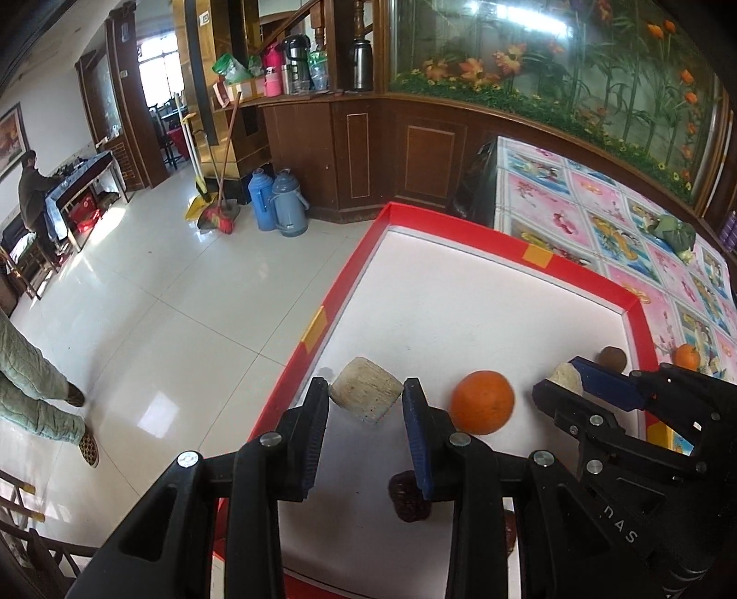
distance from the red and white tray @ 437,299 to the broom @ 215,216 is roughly 182 centimeters
